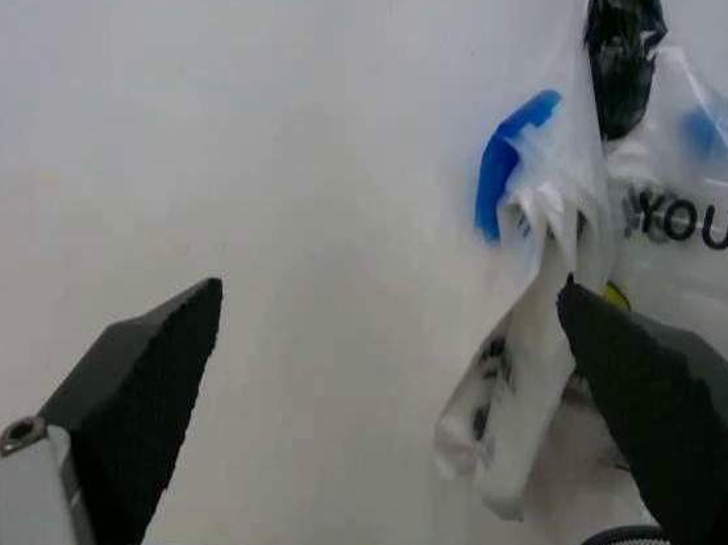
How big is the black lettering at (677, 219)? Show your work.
True size ≈ 3.2 cm
Edges: (664, 219), (697, 219)
Size in pixels = 697 − 664 = 33 px
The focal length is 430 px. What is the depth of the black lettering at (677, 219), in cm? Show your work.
Distance = focal length × true size / size in pixels = 430 × 3.2 / 33 = 41.7 cm
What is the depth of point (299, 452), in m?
0.555
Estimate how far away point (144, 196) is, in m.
0.484
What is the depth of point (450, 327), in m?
0.510
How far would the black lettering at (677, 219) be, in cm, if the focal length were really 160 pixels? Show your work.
Distance = focal length × true size / size in pixels = 160 × 3.2 / 33 = 15.5 cm
